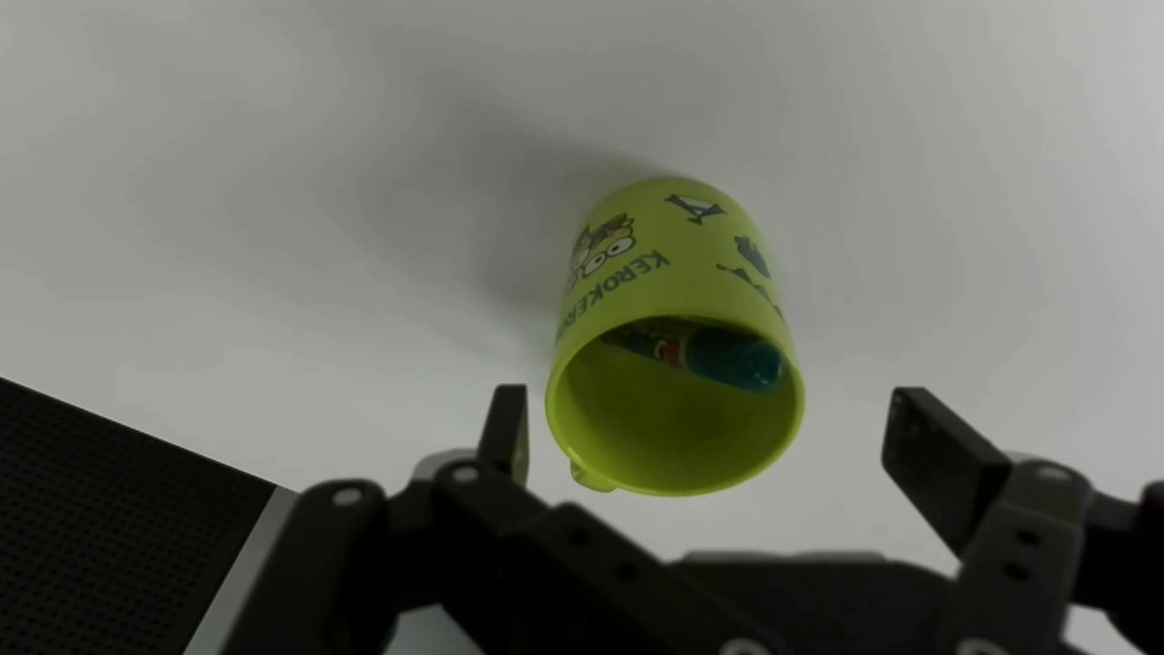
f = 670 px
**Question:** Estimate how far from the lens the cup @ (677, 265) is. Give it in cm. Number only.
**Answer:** 21.3

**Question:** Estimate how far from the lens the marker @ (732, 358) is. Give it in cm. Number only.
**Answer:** 19.8

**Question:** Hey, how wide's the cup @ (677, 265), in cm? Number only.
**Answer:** 7.5

